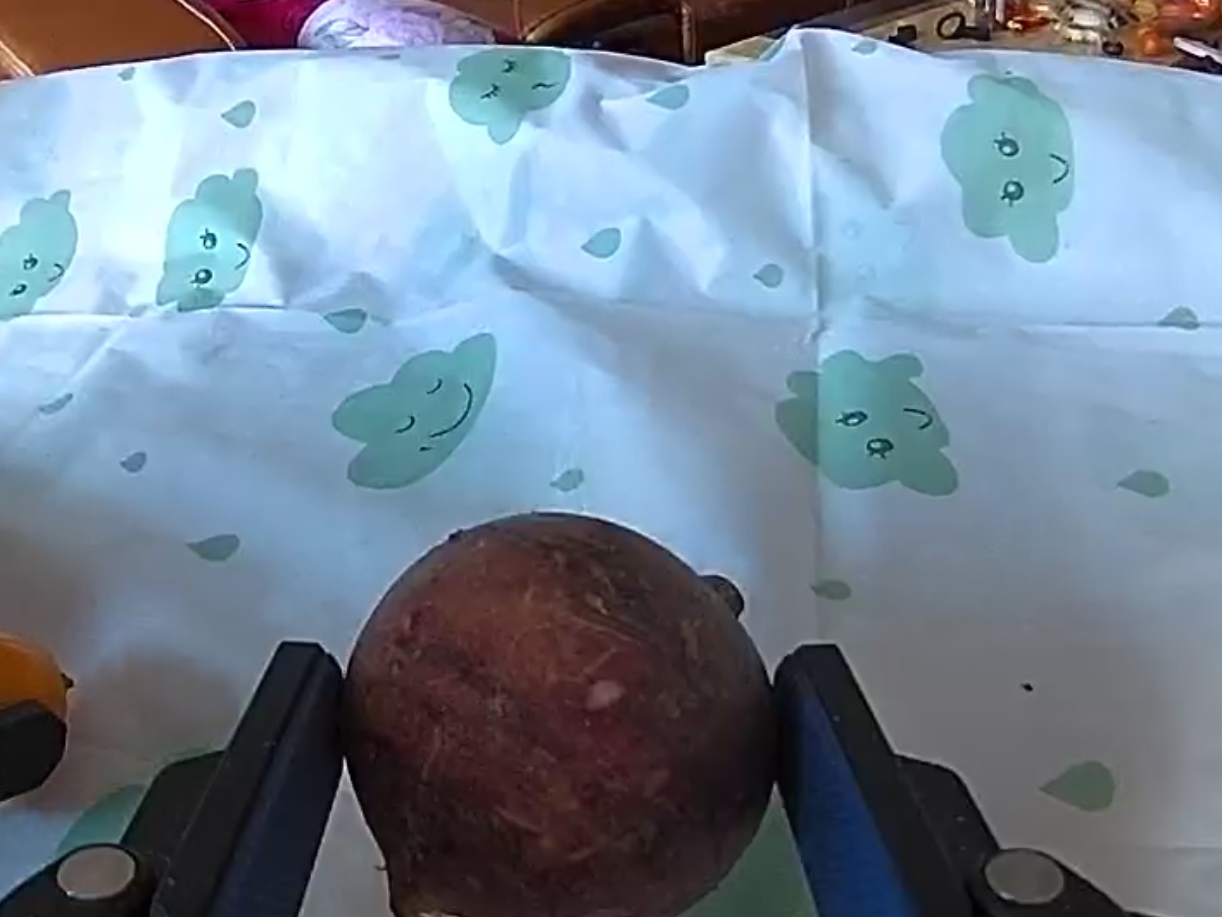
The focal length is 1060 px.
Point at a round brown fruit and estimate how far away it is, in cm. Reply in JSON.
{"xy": [561, 727], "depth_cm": 10.0}
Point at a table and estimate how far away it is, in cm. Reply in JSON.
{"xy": [713, 278], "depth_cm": 33.0}
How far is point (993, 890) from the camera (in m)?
0.070
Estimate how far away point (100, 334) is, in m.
0.357
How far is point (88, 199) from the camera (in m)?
0.407
